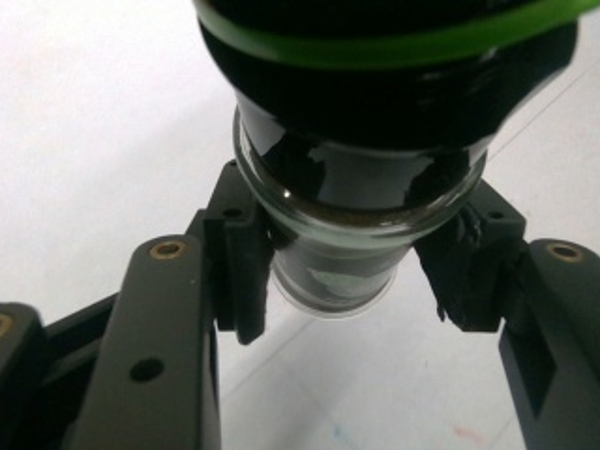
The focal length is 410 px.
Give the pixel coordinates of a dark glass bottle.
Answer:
(360, 188)

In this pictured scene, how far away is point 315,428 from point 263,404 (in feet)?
0.08

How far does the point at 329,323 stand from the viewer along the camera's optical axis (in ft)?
0.63

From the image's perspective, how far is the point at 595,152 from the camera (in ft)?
0.79

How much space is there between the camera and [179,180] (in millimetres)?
221

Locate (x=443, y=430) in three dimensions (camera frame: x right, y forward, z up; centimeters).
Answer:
(6.2, 17.3, -8.9)

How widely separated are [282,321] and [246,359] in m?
0.02

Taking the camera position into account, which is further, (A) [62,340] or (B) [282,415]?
(B) [282,415]

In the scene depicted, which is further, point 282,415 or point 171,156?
point 171,156

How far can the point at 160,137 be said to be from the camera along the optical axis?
0.761ft

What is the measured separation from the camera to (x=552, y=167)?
9.20 inches

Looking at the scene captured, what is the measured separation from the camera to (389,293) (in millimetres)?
198

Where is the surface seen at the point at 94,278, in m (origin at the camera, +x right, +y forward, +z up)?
(-0.097, 0.197, -0.025)

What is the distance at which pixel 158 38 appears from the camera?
10.39 inches

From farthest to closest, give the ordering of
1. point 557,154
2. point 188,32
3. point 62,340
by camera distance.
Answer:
1. point 188,32
2. point 557,154
3. point 62,340

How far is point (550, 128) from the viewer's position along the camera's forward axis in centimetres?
24.6

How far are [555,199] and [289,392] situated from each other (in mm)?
180

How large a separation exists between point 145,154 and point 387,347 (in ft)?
0.53
